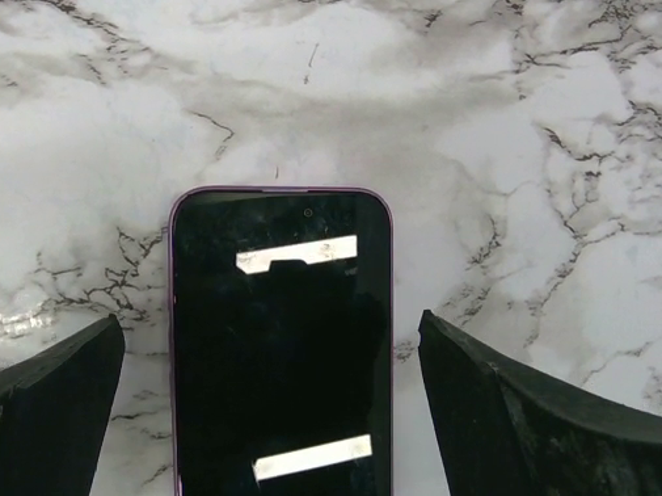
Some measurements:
How far in the gripper's pointing direction does the phone seen at (282, 270) lie beyond the fingertips in cm? Reply in plain English.
=> The phone seen at (282, 270) lies ahead of the gripper tips, along the gripper axis, by 2.0 cm.
How far left or right should I steer the arm to line up with the phone seen at (282, 270) in cm? Reply in plain English.
=> Relative to the jaws, the side-to-side position of the phone seen at (282, 270) is 0.4 cm to the right.
